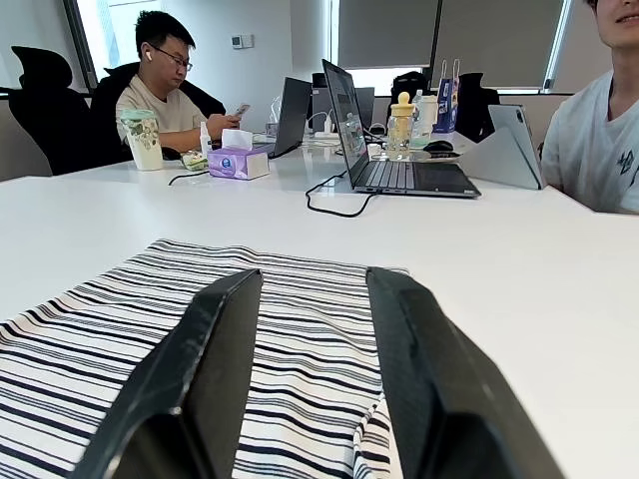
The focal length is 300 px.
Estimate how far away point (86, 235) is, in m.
0.45
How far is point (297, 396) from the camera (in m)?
0.20
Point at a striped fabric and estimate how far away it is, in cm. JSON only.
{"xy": [72, 349], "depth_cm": 23.3}
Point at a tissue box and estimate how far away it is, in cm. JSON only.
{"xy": [227, 162], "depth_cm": 75.8}
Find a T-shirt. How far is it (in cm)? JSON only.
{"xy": [591, 152], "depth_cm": 71.5}
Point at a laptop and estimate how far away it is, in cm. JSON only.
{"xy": [371, 177], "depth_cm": 72.9}
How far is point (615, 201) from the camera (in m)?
0.66
